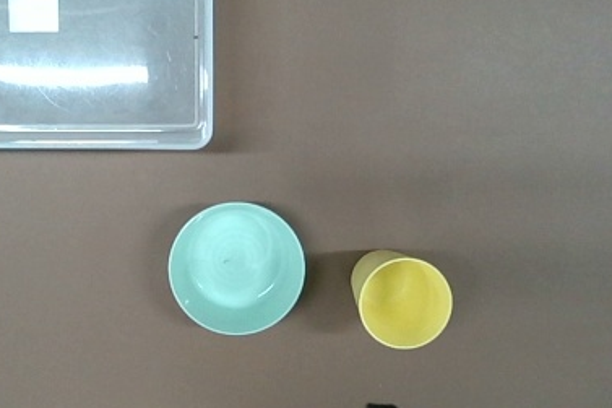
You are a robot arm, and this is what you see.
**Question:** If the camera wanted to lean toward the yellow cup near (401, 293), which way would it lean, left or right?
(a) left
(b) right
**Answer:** (b) right

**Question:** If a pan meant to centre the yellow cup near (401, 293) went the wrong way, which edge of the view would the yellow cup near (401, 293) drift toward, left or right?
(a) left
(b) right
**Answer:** (b) right

